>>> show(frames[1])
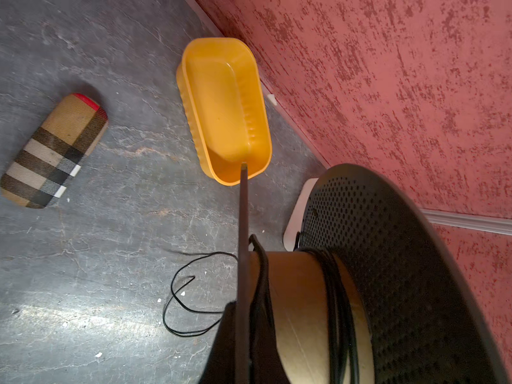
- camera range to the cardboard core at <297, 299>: 0.114 meters
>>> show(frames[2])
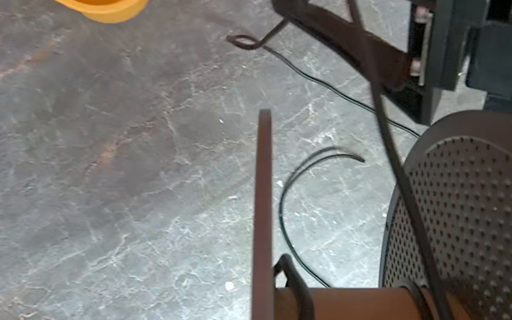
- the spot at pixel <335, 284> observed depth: 0.429 meters
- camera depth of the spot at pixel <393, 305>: 0.132 meters
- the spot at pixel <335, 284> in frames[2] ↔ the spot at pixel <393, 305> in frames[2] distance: 0.309 meters
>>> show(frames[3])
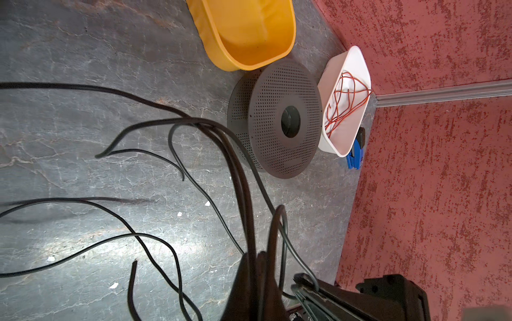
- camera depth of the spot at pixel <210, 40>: 0.252 meters
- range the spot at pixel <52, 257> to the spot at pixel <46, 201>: 0.063 meters
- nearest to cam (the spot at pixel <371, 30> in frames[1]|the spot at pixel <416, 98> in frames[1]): The spot at pixel <371, 30> in frames[1]
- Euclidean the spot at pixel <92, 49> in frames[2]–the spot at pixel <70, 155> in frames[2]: 0.093 meters
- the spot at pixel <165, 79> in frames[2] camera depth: 0.407 meters
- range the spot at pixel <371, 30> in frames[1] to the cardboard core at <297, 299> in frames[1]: 0.404 meters
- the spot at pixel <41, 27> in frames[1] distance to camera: 0.274 meters
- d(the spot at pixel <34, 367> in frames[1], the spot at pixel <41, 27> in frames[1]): 0.453 meters
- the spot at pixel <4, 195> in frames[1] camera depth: 0.247 meters
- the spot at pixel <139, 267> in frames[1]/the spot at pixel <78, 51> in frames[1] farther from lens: The spot at pixel <139, 267> in frames[1]
